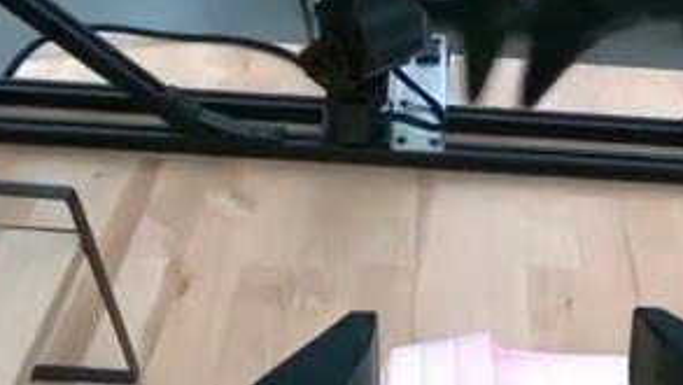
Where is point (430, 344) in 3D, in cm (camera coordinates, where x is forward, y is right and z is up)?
(51.4, 6.2, -10.5)

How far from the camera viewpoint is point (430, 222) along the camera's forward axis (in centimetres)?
66.2

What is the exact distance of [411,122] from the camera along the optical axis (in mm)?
718

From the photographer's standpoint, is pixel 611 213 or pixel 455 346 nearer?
pixel 455 346

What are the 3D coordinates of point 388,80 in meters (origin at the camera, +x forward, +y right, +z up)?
(0.744, 0.048, 0.110)

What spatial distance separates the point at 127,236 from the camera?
2.162 feet

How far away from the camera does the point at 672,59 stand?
90.14 inches

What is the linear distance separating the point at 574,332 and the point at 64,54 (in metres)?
0.59

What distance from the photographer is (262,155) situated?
72.3 cm

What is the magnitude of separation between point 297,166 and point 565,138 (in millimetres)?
262

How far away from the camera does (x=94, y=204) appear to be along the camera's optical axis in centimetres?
69.0

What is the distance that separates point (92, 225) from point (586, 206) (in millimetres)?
435

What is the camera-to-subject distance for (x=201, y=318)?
0.60 m

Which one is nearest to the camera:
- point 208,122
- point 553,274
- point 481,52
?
point 481,52

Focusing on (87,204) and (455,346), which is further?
(87,204)

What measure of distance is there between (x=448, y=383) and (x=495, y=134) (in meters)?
0.32

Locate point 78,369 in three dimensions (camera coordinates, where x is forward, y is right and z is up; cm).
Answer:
(56.5, -18.8, -12.8)

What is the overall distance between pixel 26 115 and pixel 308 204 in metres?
0.29

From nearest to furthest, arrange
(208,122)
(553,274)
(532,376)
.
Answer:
1. (532,376)
2. (553,274)
3. (208,122)

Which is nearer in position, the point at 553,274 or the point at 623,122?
the point at 553,274

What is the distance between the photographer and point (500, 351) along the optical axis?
51.5 cm

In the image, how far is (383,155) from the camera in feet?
2.32

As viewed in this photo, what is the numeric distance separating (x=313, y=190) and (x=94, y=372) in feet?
0.79
